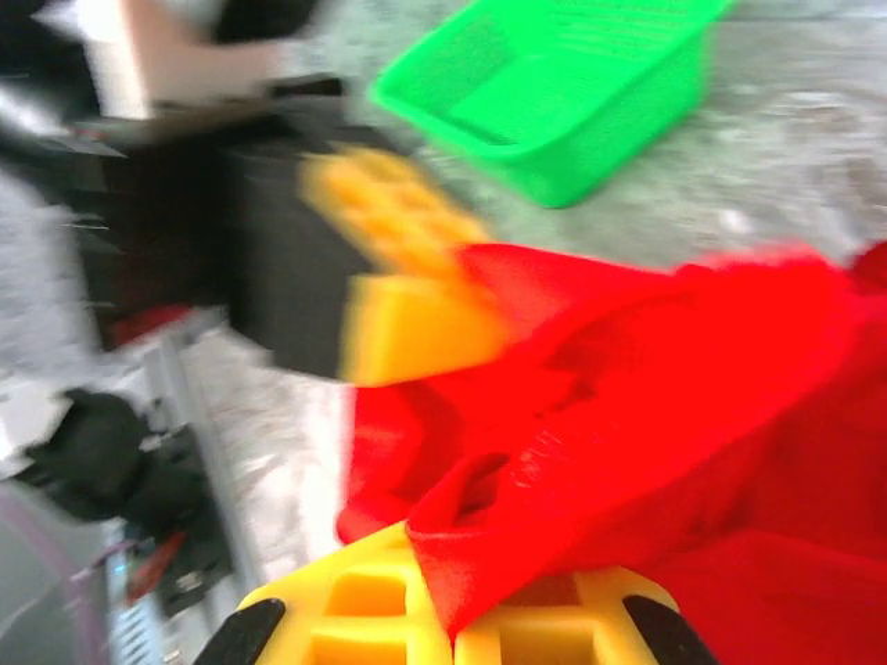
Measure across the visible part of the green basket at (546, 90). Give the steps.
True size ~ 34.4 cm
Edges: (379, 103), (699, 103)
Size in the image = 699 - 379 = 320 px
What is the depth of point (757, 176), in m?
0.43
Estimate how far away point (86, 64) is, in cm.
16.0
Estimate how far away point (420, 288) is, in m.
0.12
